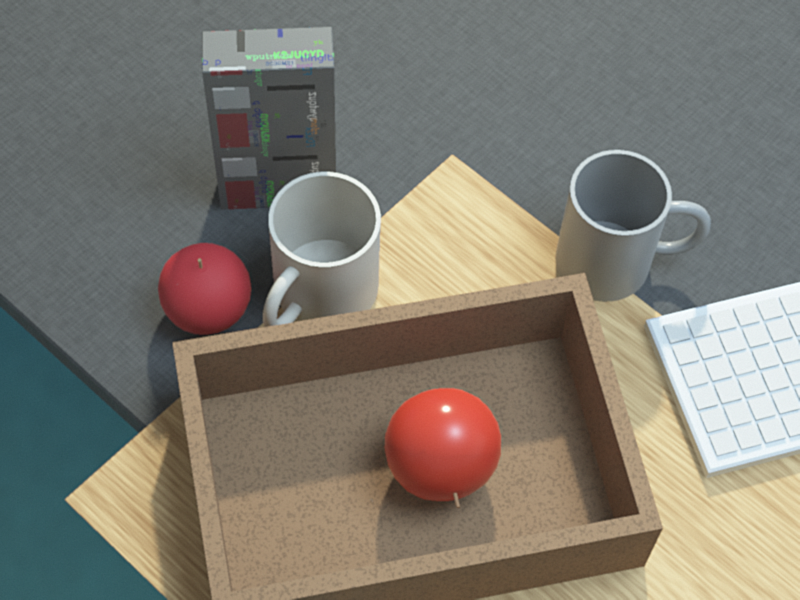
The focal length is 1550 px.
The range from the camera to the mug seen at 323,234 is 1207 mm.
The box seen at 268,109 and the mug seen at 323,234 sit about 128 mm from each other.
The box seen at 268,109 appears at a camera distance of 1119 mm.
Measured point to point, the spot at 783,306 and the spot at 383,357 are 309 mm apart.
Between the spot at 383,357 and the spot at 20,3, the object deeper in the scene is the spot at 20,3.
